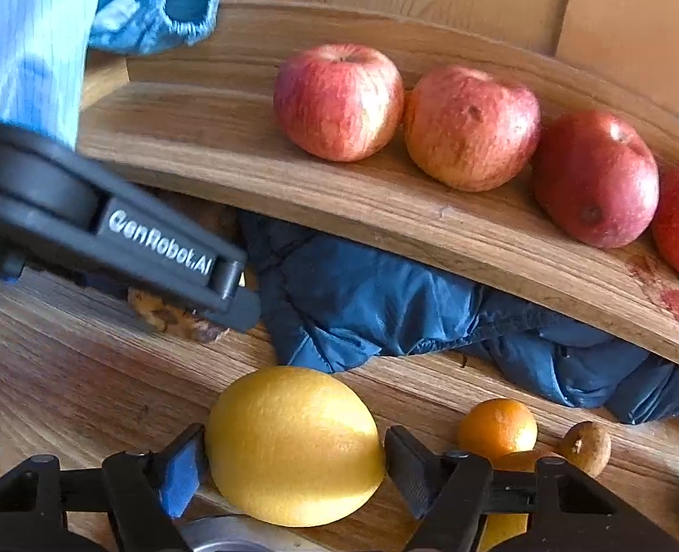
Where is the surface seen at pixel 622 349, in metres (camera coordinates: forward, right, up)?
(0.184, 0.143, -0.032)

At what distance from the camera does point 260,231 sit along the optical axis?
0.723ft

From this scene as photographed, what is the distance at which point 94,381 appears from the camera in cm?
18.1

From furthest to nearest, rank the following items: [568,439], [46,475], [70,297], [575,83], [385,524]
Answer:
1. [70,297]
2. [575,83]
3. [568,439]
4. [385,524]
5. [46,475]

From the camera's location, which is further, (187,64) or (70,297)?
(187,64)

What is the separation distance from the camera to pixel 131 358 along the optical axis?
0.194 m

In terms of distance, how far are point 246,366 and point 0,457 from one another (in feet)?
0.425

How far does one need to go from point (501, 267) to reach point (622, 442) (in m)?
0.125

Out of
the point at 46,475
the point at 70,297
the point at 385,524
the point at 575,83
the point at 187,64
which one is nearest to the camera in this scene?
the point at 46,475

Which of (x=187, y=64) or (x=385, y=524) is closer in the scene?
(x=385, y=524)

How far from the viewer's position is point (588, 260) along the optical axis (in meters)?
0.182

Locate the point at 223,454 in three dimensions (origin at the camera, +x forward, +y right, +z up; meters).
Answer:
(0.116, -0.033, -0.051)

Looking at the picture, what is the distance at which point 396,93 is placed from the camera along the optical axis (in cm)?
19.1

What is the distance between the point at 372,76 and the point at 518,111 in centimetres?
6.6

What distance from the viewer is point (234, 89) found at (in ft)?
0.879

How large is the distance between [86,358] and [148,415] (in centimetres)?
5.0

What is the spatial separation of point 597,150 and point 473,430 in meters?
0.132

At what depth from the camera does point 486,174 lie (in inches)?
7.32

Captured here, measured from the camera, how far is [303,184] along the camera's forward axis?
19.7 centimetres

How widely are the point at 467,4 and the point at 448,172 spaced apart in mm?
117

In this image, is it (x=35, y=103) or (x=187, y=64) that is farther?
(x=187, y=64)

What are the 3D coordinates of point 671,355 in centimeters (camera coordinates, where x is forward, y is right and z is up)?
(15.7, 15.5, -3.0)

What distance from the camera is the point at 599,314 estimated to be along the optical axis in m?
0.164
